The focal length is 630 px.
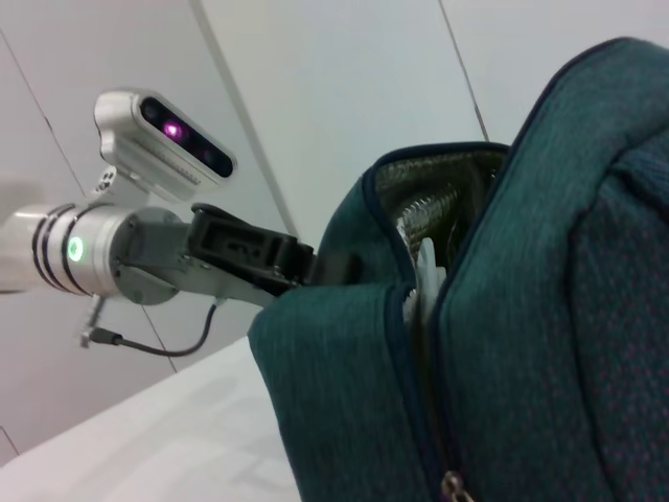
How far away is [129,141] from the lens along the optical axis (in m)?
0.381

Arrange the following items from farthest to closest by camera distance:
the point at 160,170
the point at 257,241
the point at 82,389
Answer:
1. the point at 82,389
2. the point at 160,170
3. the point at 257,241

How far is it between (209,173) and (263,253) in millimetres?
131

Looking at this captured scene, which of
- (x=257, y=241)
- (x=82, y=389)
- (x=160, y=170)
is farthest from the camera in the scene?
(x=82, y=389)

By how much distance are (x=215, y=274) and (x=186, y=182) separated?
116 mm

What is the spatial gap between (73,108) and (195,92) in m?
0.267

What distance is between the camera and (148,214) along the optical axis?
0.381 m

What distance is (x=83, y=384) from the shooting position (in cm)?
150.3

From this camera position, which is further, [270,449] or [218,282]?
[270,449]

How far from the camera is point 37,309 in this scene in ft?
4.739

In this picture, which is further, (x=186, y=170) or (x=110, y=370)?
(x=110, y=370)

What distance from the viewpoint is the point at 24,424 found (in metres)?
1.478

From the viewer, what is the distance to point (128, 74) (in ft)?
4.692

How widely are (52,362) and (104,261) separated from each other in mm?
1253

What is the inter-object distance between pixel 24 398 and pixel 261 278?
1.402 meters

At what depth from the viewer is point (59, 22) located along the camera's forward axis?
53.98 inches

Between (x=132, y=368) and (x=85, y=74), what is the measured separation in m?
0.683

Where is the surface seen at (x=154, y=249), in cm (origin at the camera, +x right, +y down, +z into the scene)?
(-10.5, -0.2, 35.4)

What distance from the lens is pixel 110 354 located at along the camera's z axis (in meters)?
1.506

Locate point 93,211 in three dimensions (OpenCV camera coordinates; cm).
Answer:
(-15.3, -2.5, 39.2)

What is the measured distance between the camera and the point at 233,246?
0.296 metres

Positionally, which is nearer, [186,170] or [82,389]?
[186,170]

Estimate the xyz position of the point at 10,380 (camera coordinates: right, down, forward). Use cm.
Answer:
(-75.4, 28.9, 145.5)
